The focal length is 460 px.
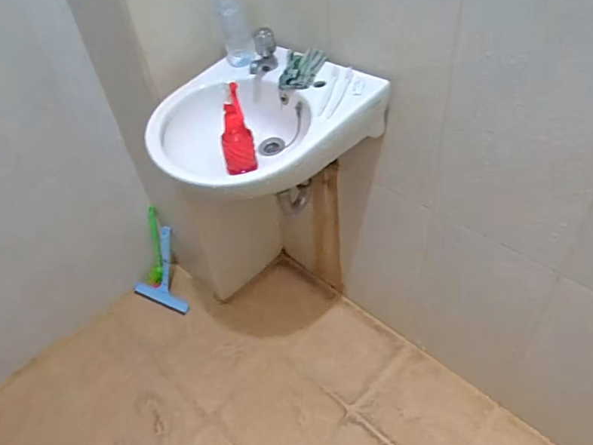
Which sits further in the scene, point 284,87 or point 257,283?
point 257,283

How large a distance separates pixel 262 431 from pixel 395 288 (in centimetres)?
55.6

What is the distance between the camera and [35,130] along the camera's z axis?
1.414 metres

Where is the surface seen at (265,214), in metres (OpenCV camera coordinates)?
(-0.115, -0.029, 1.714)

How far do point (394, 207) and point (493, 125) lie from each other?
353mm

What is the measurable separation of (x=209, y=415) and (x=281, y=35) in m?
1.059

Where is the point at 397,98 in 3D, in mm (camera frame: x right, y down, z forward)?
(209, -256, 959)

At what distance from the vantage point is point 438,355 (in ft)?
4.460

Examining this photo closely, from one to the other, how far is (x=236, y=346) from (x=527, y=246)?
0.935 metres

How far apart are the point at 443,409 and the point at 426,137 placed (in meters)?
0.762

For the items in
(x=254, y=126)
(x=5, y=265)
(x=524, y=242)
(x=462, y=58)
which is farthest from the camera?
(x=5, y=265)

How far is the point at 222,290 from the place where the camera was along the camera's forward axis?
164.3 cm

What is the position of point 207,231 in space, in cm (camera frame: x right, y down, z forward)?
(-31.4, 3.3, 163.0)

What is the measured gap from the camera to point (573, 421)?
1169 mm

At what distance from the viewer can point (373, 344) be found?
1.456 metres

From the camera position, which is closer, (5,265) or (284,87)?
(284,87)

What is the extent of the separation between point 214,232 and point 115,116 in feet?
1.641

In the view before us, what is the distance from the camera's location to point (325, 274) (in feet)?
5.286

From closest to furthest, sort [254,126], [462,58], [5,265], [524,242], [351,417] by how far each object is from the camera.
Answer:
1. [462,58]
2. [524,242]
3. [254,126]
4. [351,417]
5. [5,265]

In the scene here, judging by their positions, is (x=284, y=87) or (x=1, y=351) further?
(x=1, y=351)

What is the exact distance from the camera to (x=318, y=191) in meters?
1.354

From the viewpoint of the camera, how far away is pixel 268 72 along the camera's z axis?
104.7 cm

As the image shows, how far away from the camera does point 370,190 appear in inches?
46.75
